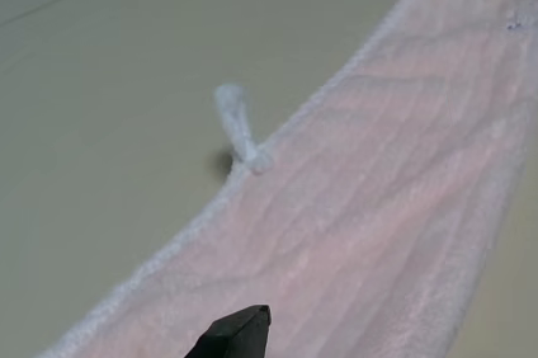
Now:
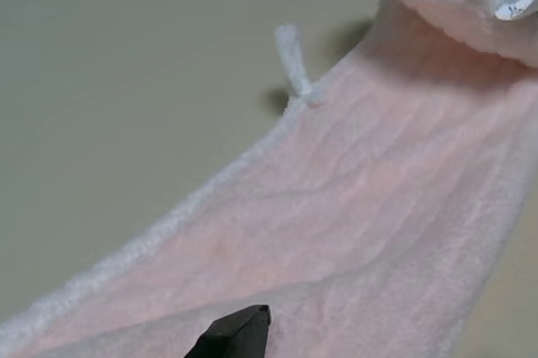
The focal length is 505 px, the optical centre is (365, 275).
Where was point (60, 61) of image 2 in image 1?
[13, 117]
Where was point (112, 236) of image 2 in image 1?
[52, 318]
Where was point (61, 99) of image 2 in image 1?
[10, 160]
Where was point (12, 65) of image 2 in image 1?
out of view
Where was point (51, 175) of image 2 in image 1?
out of view
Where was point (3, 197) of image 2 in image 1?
out of view
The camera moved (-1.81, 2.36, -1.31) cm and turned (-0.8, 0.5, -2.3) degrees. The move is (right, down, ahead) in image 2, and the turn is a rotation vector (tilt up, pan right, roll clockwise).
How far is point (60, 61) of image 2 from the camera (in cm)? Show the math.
Match in image 1: (13, 117)
Lens distortion: too large to triangulate
Depth ≈ 28.1 cm
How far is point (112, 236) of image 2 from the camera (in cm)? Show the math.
Match in image 1: (52, 318)
Lens distortion: small
Without the rotation = (52, 318) rotated by (0.8, -0.5, 2.3) degrees = (45, 298)
Parallax in x = 45 - 112 = -67 px
Pixels from centre = 45 - 365 = -320 px
Depth = (focal length × move right - pixels from centre × move ahead) / parallax = (505 × (-1.81) - (-320) × (-1.31)) / (-67) = (-914.05 - 419.2) / (-67) = -1333.25 / (-67) = 19.9 cm
